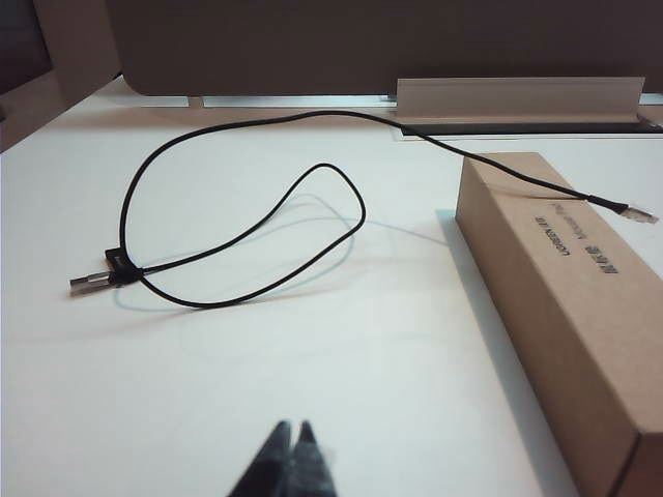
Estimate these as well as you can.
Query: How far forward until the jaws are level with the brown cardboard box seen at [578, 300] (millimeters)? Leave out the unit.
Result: 139
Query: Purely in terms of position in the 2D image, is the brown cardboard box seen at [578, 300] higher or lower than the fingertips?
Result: higher
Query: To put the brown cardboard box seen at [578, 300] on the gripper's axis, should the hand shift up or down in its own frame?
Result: down
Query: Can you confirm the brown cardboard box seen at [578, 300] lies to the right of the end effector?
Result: yes
